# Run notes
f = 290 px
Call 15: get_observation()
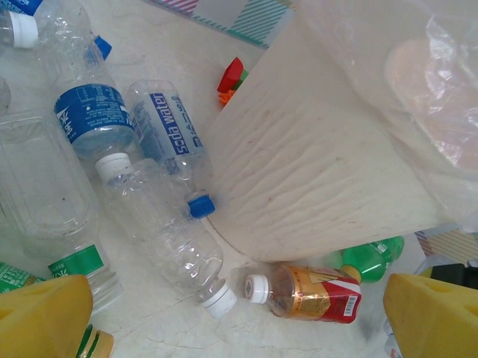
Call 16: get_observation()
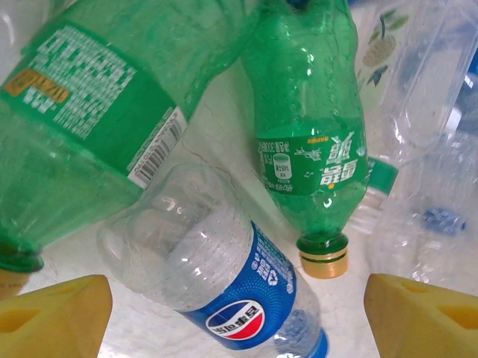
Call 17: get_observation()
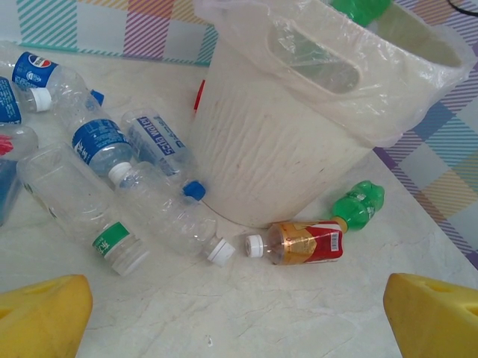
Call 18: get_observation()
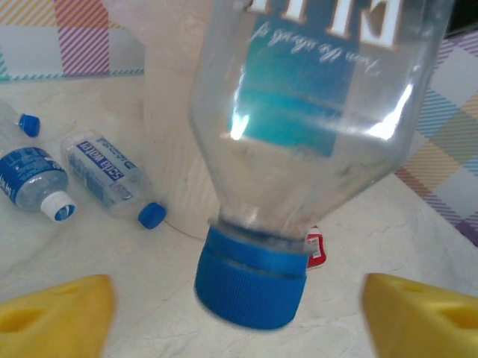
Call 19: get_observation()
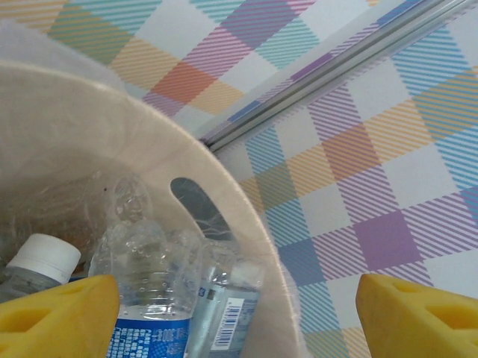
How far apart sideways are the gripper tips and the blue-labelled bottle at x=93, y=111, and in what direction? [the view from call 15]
left by 13 cm
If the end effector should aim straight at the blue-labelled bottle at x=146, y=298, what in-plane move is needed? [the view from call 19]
left by 4 cm, then down by 4 cm
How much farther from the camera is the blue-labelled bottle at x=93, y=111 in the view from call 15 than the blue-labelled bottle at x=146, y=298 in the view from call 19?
12 cm
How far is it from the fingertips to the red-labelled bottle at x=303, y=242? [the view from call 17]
about 32 cm
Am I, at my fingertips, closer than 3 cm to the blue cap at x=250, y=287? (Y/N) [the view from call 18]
Y
